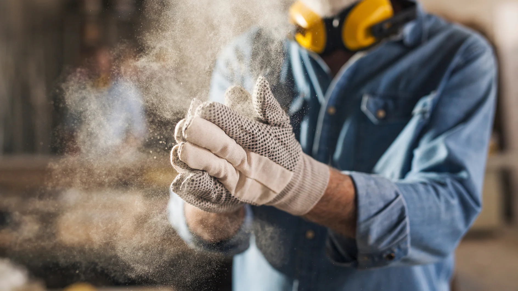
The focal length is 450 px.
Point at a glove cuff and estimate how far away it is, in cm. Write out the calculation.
Pixel: (303, 187)
Opposite edges: (286, 211), (321, 162)
Size in pixels = sqrt((321 - 286)^2 + (211 - 162)^2) = 60 px
True size ≈ 7.8 cm
Distance = focal length * true size / size in pixels = 450 * 7.8 / 60 = 58.5 cm
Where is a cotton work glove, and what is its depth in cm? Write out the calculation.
Pixel: (244, 156)
Opposite edges: (175, 132), (326, 183)
Size in pixels = sqrt((326 - 175)^2 + (183 - 132)^2) = 159 px
True size ≈ 18.2 cm
Distance = focal length * true size / size in pixels = 450 * 18.2 / 159 = 51.5 cm
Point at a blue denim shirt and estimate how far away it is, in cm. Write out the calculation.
Pixel: (384, 156)
Opposite edges: (270, 288), (472, 32)
Size in pixels = sqrt((472 - 270)^2 + (288 - 32)^2) = 326 px
True size ≈ 54.0 cm
Distance = focal length * true size / size in pixels = 450 * 54.0 / 326 = 74.5 cm
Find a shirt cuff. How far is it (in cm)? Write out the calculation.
Pixel: (374, 225)
Opposite edges: (361, 268), (386, 179)
Size in pixels = sqrt((386 - 361)^2 + (268 - 179)^2) = 92 px
True size ≈ 13.5 cm
Distance = focal length * true size / size in pixels = 450 * 13.5 / 92 = 66.0 cm
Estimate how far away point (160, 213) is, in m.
0.526
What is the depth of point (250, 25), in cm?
54.1
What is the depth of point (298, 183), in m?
0.565
